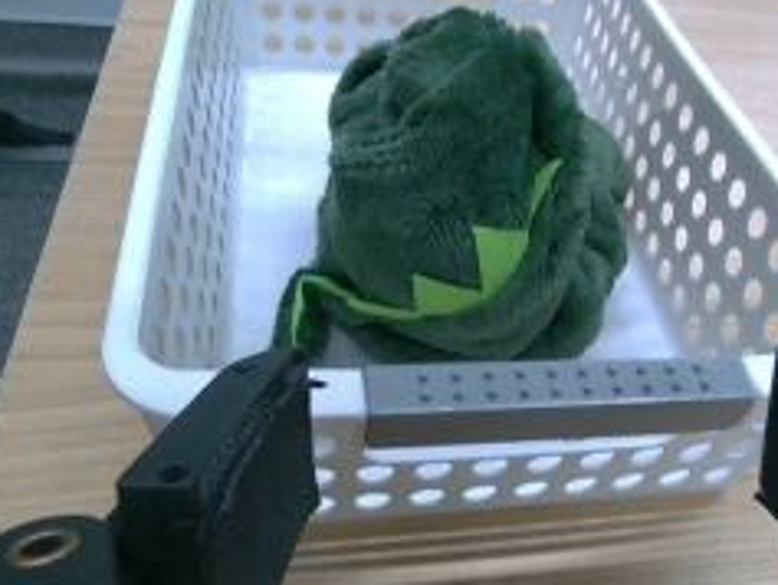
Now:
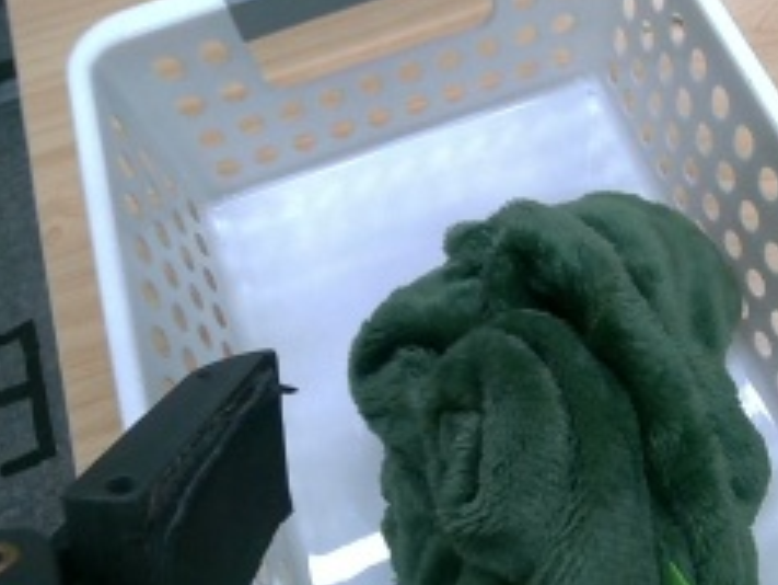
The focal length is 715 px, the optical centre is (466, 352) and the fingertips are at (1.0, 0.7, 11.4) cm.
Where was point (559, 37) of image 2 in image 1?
[545, 7]
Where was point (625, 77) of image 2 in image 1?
[587, 47]
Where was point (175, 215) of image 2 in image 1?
[224, 67]
